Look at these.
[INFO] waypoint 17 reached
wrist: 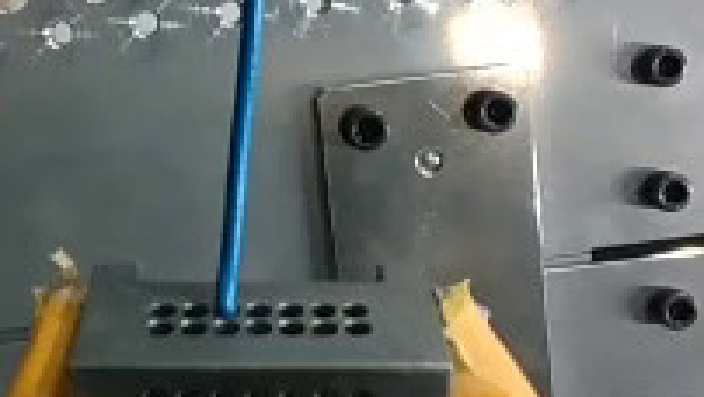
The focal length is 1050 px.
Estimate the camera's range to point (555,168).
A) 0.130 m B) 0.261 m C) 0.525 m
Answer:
B
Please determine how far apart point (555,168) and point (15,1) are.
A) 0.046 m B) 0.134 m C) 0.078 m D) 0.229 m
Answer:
B
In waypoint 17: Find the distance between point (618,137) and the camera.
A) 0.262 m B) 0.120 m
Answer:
A
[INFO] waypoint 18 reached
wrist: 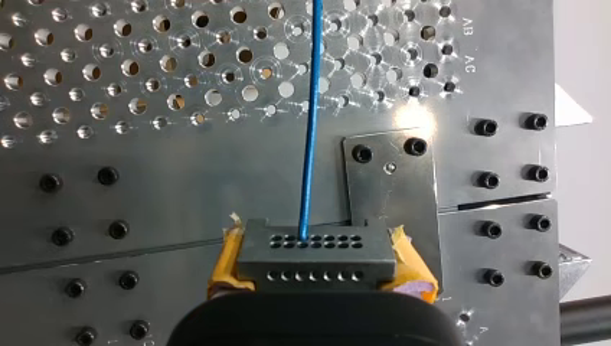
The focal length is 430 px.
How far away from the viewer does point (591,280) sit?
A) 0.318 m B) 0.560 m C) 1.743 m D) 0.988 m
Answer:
A
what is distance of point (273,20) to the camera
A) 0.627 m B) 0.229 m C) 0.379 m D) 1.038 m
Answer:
B
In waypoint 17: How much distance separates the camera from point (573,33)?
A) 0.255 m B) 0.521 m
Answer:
A
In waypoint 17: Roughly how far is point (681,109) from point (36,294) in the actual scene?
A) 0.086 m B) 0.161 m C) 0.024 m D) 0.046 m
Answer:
B
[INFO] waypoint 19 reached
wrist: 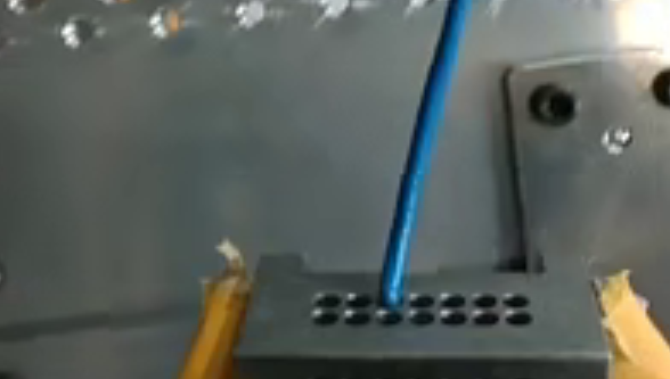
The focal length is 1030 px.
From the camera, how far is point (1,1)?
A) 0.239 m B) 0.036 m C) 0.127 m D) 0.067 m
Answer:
A
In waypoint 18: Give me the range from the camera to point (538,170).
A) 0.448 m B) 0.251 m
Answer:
B
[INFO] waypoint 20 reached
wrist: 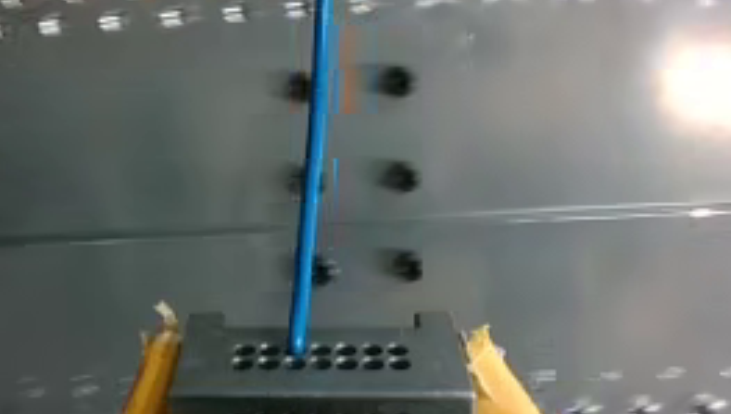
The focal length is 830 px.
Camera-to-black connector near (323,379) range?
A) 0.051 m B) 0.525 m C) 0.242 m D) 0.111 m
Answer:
D
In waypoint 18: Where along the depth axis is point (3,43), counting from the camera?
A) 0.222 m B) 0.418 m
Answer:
A
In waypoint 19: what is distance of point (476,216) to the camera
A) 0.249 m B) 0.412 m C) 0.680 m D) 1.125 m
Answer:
A
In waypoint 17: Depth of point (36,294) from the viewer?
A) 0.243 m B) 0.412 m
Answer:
A
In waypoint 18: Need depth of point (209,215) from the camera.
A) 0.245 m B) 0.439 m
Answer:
A
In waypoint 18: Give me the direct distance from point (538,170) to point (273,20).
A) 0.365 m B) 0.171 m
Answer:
B
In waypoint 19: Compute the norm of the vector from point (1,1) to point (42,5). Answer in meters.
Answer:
0.009 m.
